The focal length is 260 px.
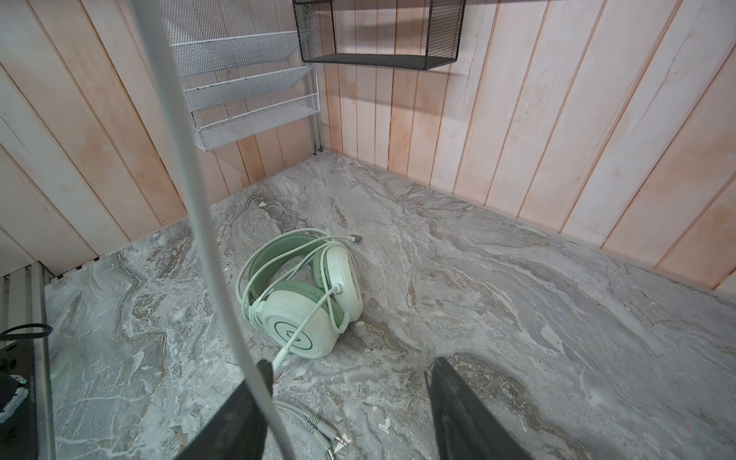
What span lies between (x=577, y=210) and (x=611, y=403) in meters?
0.32

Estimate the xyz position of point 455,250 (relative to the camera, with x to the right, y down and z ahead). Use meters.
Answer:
(0.192, 0.044, 0.468)

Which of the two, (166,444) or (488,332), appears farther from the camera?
(488,332)

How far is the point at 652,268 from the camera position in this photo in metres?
0.43

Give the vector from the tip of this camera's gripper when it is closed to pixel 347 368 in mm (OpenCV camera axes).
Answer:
(-1, 120, 233)

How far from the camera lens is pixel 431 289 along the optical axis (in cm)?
40.8

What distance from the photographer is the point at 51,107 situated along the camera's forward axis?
1.529 feet

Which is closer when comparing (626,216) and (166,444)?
(166,444)

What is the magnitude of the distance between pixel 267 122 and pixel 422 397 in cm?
60.6

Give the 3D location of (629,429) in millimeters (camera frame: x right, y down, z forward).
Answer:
(287, 196, 264)

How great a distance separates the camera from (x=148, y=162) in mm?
599

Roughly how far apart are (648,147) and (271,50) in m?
0.73

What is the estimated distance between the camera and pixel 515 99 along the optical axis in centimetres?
47.7

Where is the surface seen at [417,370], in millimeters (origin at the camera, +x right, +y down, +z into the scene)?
(84, 170, 319)

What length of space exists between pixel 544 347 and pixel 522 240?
20.2 cm

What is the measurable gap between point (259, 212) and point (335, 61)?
13.80 inches

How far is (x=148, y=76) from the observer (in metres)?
0.54

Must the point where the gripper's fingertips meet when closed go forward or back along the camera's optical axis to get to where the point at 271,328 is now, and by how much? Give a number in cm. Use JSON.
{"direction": "forward", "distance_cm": 22.6}

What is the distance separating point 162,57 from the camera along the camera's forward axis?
0.06 metres

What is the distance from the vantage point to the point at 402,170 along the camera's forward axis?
721 mm

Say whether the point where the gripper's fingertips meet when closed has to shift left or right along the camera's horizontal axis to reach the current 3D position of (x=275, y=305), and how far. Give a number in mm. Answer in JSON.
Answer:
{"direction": "left", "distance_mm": 83}

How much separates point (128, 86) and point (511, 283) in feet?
2.63

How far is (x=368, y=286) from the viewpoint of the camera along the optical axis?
1.385 feet

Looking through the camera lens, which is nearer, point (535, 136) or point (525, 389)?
point (525, 389)

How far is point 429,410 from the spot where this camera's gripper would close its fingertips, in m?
0.26

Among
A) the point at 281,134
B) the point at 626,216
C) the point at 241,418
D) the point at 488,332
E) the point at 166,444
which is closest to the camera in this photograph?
the point at 241,418

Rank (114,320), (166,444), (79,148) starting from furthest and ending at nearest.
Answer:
(79,148) → (114,320) → (166,444)
